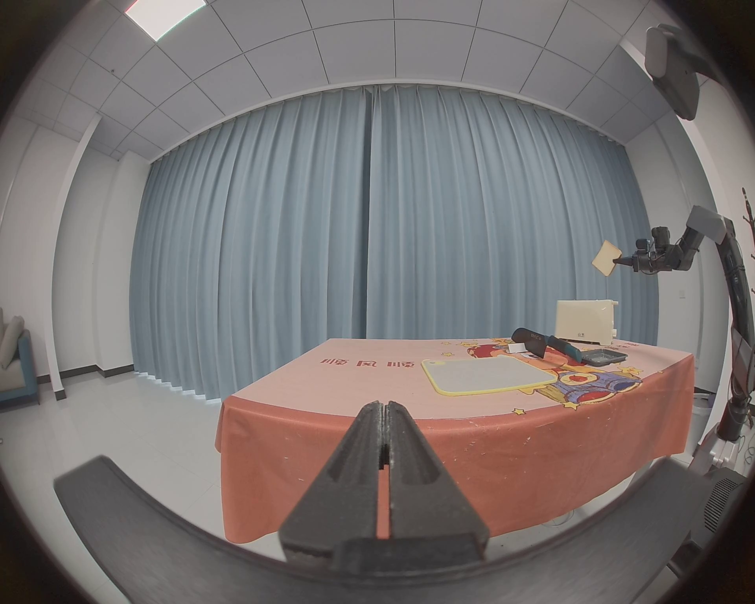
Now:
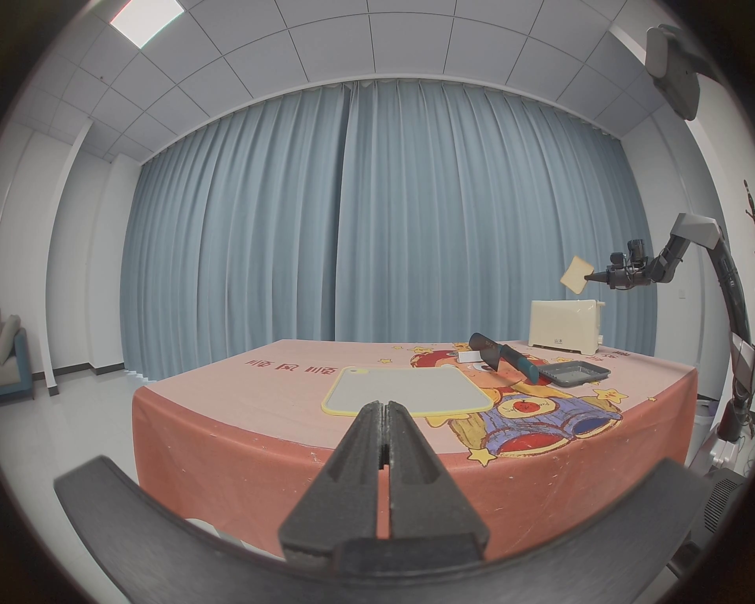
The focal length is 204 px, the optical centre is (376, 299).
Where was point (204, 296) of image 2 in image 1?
[225, 297]
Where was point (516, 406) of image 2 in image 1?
[571, 378]
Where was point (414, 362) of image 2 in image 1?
[473, 354]
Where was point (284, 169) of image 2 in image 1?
[309, 170]
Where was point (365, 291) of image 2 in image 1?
[395, 292]
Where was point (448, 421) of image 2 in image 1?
[535, 390]
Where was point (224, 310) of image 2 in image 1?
[248, 311]
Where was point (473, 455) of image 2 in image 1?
[565, 405]
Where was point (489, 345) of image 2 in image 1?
[534, 337]
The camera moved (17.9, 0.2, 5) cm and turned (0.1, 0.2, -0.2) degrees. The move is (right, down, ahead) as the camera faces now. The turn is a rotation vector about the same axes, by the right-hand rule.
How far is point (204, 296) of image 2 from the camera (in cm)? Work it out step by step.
Match in image 1: (225, 297)
Lens distortion: too large to triangulate
Depth by eye ~ 132.3 cm
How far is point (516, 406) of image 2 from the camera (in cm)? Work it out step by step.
Match in image 1: (571, 378)
Lens distortion: too large to triangulate
Depth by eye ~ 24.3 cm
